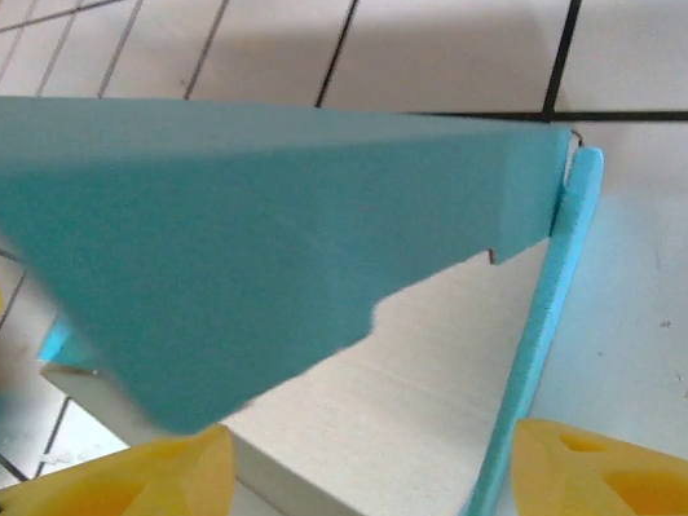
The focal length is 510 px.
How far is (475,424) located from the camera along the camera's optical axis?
0.145 m

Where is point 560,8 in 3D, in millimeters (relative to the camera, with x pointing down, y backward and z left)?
(-85, -172, -74)

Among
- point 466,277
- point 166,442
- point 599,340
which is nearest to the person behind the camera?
point 166,442

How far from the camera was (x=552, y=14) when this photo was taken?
0.173m

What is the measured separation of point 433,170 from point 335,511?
0.127 meters

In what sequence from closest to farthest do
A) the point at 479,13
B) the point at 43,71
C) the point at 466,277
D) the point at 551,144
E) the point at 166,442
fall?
the point at 166,442
the point at 551,144
the point at 466,277
the point at 479,13
the point at 43,71

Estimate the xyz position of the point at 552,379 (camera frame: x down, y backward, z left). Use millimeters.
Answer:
(33, -137, -57)

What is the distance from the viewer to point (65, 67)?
1.288ft

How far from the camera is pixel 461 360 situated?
153 millimetres

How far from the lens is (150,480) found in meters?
0.070

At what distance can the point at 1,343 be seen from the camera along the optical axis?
312 mm

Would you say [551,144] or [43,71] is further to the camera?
[43,71]

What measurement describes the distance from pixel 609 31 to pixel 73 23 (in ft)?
1.345

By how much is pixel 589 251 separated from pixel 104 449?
0.217 m

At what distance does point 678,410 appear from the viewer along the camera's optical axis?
12.0cm

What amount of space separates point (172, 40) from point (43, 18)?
0.230 metres

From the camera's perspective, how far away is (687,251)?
5.07 inches

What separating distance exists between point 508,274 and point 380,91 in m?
0.096

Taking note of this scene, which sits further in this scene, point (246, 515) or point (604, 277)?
point (246, 515)

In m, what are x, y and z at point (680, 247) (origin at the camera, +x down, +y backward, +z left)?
(-0.003, -0.130, -0.088)

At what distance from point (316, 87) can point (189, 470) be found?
0.613 ft

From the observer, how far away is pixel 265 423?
0.609ft

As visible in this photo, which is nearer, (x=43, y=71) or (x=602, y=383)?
(x=602, y=383)
